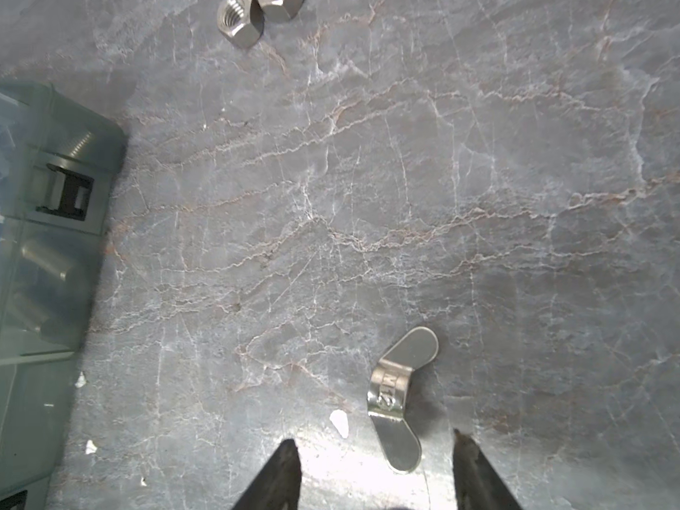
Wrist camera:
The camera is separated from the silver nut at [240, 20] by nineteen centimetres.
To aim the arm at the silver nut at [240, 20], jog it eight centimetres to the left and thirteen centimetres up.
